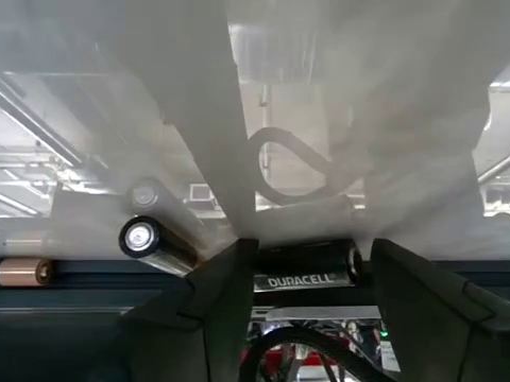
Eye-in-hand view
- How far left or right of the fingertips is the black duracell battery at column 303, row 280?
- 0.3 cm to the left
- Lateral offset, tool tip to the copper-topped battery at column 17, row 273?
- 10.4 cm to the left
- How far should the end effector advance along its axis to be level with the copper-topped battery at column 17, row 273?
- 0.7 cm
- wrist cam says up or down from the gripper's centerline for the copper-topped battery at column 17, row 273?
- Down
